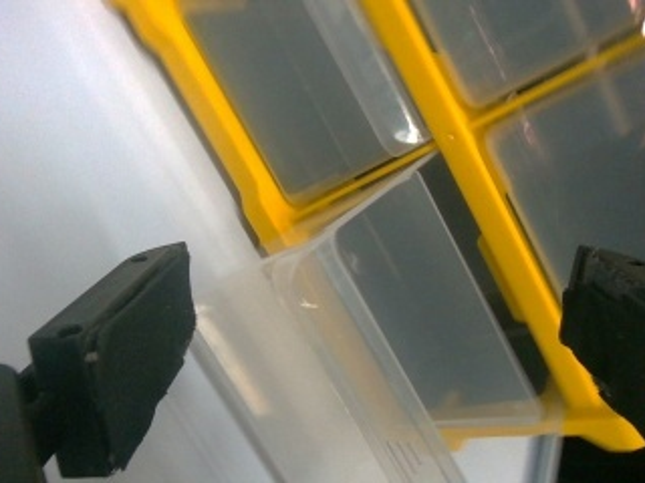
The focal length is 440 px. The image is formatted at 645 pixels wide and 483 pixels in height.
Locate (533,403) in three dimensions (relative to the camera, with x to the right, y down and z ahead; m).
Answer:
(0.085, 0.066, 0.175)

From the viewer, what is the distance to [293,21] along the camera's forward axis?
0.572ft

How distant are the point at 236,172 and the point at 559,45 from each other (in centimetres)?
14.2

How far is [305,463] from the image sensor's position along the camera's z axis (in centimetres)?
20.7

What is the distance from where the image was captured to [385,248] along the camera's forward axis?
0.189 meters

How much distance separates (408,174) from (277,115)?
0.074 meters

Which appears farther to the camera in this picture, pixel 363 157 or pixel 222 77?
pixel 222 77

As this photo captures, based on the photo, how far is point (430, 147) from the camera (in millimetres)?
163

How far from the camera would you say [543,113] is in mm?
144

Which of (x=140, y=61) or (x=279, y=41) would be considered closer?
(x=279, y=41)

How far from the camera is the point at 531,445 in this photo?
0.379 m

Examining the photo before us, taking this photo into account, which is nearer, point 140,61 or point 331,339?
point 331,339

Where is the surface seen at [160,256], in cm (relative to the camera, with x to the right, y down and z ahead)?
(-2.8, 0.3, 7.6)

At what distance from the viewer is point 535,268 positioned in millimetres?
162

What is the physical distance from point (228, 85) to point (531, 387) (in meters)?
0.188

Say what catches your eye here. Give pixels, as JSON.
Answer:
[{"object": "clear plastic drawer", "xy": [379, 333]}]

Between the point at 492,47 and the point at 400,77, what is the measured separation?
32mm

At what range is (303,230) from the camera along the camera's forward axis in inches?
8.11
